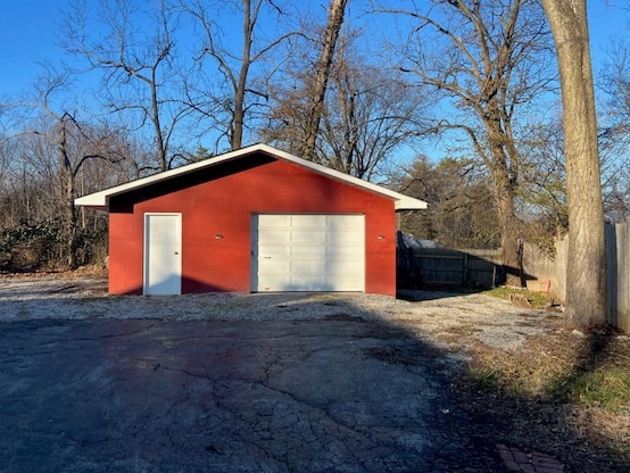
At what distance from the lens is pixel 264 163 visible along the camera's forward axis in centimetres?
1388

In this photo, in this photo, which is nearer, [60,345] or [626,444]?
[626,444]

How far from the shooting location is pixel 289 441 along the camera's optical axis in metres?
4.11

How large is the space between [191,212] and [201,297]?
223cm

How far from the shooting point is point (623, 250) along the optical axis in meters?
8.72

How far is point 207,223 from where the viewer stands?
44.8 ft

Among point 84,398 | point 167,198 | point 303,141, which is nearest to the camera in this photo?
point 84,398

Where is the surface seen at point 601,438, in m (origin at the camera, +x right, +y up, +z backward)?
(2.22, -1.57, -4.27)

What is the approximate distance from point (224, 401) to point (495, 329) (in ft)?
17.9

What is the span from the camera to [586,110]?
8.52 metres

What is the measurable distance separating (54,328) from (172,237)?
4.97 metres

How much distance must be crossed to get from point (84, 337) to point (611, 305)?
28.6 feet

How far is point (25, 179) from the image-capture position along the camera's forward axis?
29.1 metres

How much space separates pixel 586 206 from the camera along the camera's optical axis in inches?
332

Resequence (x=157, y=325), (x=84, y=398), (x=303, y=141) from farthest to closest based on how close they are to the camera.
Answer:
(x=303, y=141) → (x=157, y=325) → (x=84, y=398)

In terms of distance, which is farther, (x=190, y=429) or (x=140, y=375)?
(x=140, y=375)

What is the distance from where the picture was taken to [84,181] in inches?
1180

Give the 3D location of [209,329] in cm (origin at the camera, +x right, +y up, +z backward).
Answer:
(-174, -153, -896)

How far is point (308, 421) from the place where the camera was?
15.0ft

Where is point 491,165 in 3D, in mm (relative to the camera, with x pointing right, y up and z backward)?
(6447, 2595, -19855)

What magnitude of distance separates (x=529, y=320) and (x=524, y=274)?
39.1 ft

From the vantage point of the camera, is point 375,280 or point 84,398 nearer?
point 84,398

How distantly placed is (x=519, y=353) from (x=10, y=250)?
759 inches
